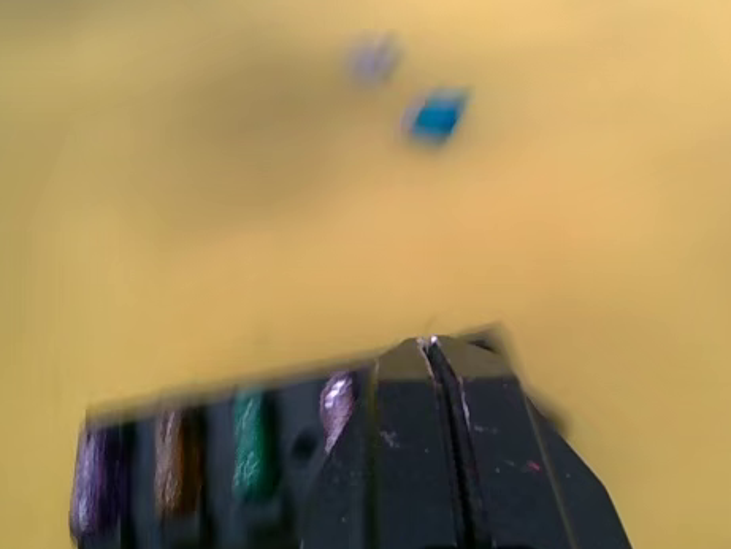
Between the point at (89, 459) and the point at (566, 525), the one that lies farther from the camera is the point at (89, 459).
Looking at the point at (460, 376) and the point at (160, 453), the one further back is the point at (160, 453).
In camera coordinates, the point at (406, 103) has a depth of 20.9 cm.
